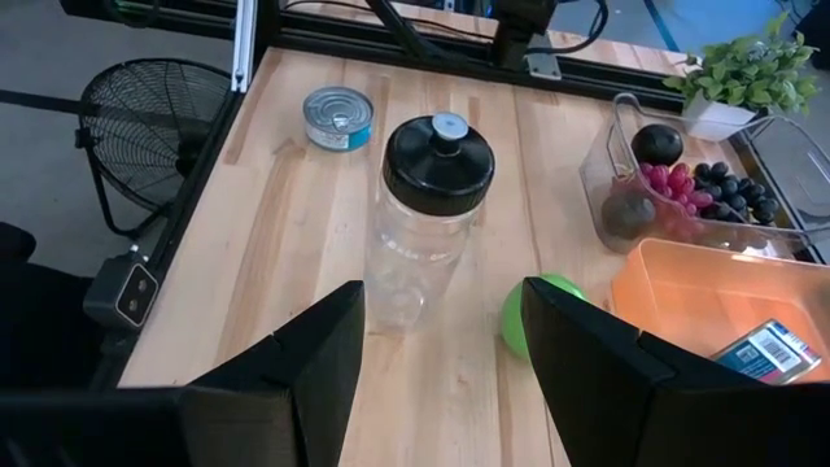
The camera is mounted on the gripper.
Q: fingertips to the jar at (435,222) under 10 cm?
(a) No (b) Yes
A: (a)
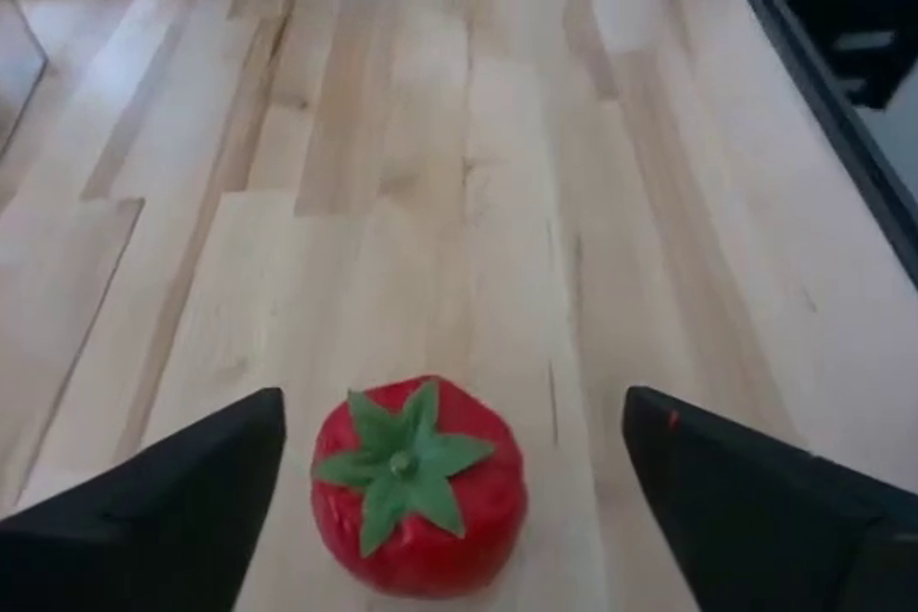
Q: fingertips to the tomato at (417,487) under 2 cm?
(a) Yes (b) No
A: (b)
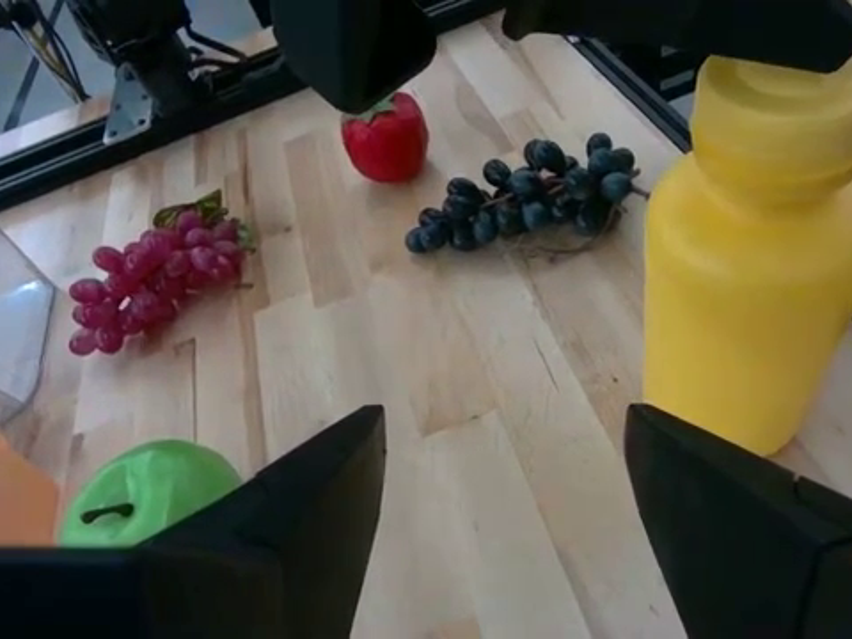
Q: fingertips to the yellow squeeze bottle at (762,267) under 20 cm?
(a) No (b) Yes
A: (b)
